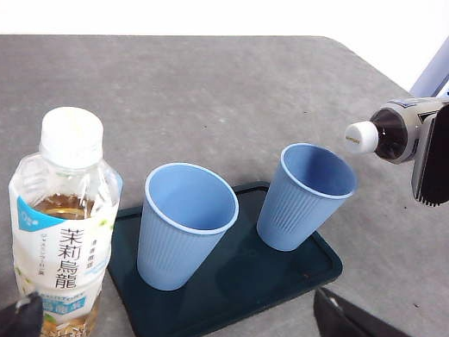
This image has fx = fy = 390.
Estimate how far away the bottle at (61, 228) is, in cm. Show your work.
Real size ≈ 5.8 cm
Opposite edges: (11, 220), (111, 237)
Size in pixels = √((111 - 11)² + (237 - 220)²) = 101 px
Depth = focal length × real size / size in pixels = 390 × 5.8 / 101 = 22.4 cm
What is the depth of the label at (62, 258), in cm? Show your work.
Real size ≈ 5.9 cm
Opposite edges: (13, 249), (105, 267)
Size in pixels = √((105 - 13)² + (267 - 249)²) = 94 px
Depth = focal length × real size / size in pixels = 390 × 5.9 / 94 = 24.5 cm
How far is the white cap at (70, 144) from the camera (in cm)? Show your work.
Real size ≈ 3.3 cm
Opposite edges: (70, 167), (72, 107)
Size in pixels = √((72 - 70)² + (167 - 107)²) = 60 px
Depth = focal length × real size / size in pixels = 390 × 3.3 / 60 = 21.4 cm
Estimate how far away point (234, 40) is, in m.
0.90
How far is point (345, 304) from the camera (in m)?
0.11
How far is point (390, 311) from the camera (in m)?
0.45
